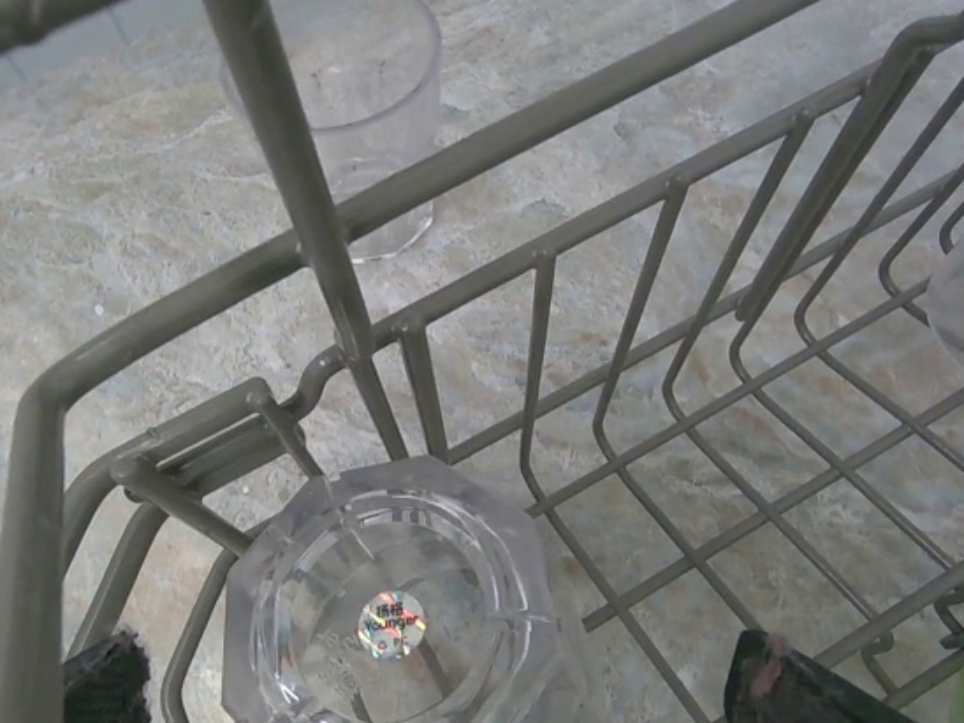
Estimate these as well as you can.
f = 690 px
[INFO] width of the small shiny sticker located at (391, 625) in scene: 1.2 cm.
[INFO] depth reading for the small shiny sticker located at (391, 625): 12.9 cm.
